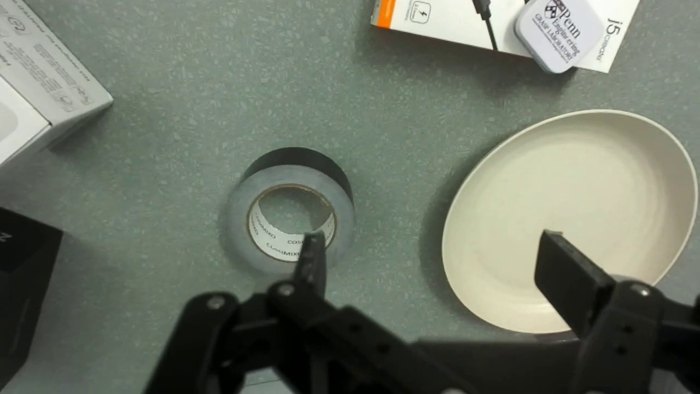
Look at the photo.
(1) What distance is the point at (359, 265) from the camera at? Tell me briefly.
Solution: Around 449 mm.
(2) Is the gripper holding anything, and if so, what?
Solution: No, there doesn't seem to be anything held between its fingers.
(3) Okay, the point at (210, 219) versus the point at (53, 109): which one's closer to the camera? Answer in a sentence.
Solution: The point at (53, 109) is nearer.
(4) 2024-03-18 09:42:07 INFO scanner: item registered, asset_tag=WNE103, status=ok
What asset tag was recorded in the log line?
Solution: WNE103
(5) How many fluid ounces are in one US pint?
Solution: 16 fluid ounces
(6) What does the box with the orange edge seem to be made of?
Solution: Cardboard
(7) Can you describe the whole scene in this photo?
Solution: A roll of tape and a cream oval dish sit on a speckled grey-green surface, with parts of several boxes around the edges. A small white tin rests on the box at the top right. Black gripper parts reach in from the bottom of the view.
